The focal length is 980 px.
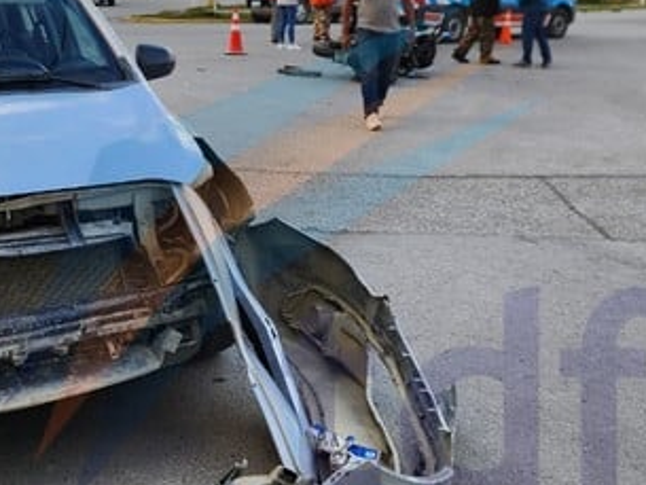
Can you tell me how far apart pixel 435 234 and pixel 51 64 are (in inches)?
117

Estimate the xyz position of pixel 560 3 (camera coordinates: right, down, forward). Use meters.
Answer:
(5.72, -5.77, 23.66)

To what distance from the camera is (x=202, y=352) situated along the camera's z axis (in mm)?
3793

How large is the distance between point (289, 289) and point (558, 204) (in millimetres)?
4057

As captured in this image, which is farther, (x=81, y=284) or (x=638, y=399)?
(x=638, y=399)

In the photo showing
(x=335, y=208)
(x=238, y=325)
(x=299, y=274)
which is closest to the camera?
(x=238, y=325)

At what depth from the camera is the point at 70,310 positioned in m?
3.21

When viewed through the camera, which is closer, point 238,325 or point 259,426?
point 238,325

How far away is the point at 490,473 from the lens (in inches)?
141

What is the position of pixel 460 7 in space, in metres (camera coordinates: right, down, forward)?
(2.95, -5.05, 21.05)

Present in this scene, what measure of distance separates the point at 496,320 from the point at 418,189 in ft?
9.50

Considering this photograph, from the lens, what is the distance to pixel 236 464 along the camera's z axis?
3411mm

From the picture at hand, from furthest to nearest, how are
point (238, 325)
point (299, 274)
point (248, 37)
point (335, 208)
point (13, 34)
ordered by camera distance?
point (248, 37) → point (335, 208) → point (13, 34) → point (299, 274) → point (238, 325)

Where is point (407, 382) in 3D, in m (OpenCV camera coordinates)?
(0.29, 0.47, 3.30)

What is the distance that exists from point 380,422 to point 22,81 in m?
2.17

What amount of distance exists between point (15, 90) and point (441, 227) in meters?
3.43

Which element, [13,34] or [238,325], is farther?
[13,34]

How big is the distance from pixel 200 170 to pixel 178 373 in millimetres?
1021

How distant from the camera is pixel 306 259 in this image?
3833 mm

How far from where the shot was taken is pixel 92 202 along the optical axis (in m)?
3.45

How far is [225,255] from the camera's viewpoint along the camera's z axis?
11.1ft

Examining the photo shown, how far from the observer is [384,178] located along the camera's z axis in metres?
8.11

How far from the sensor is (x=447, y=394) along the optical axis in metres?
3.51
